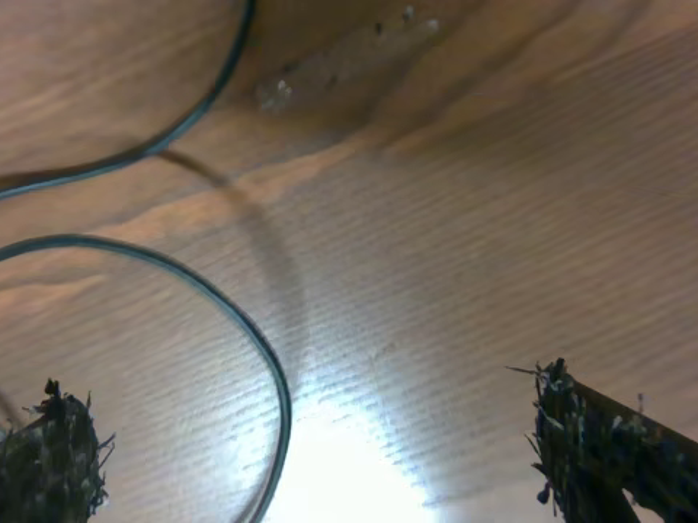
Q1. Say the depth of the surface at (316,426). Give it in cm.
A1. 22.2

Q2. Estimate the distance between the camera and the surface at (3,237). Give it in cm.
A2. 20.5

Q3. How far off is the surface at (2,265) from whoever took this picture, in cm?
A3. 20.6

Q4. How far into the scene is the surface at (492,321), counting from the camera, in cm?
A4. 22.0

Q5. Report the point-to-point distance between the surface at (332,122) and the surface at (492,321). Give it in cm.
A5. 11.5

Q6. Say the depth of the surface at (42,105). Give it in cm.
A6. 19.9

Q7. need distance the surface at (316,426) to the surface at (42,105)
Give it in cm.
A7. 19.4

